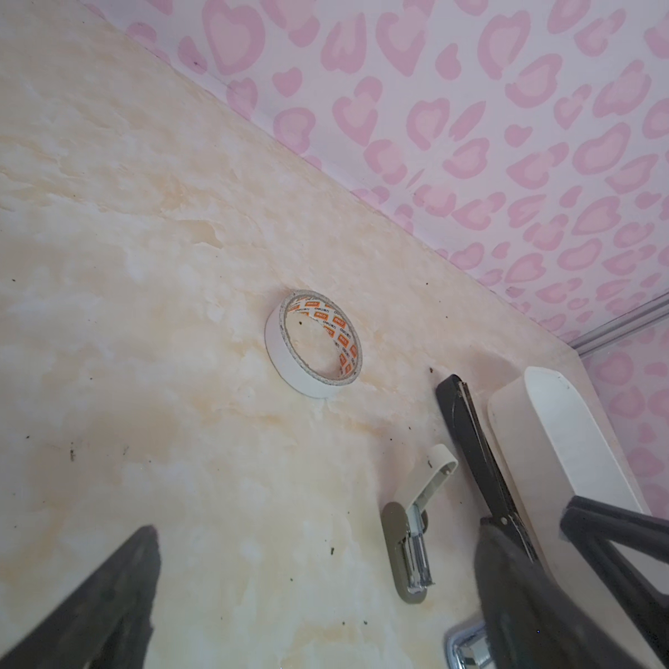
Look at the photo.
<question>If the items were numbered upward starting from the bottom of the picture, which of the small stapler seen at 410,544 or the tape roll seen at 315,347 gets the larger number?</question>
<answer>The tape roll.</answer>
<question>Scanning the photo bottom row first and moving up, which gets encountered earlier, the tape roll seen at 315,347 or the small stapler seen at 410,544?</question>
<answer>The small stapler.</answer>
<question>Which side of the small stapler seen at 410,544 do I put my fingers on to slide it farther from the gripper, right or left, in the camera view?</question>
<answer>Left.</answer>
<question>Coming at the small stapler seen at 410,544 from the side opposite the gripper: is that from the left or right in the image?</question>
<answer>Right.</answer>
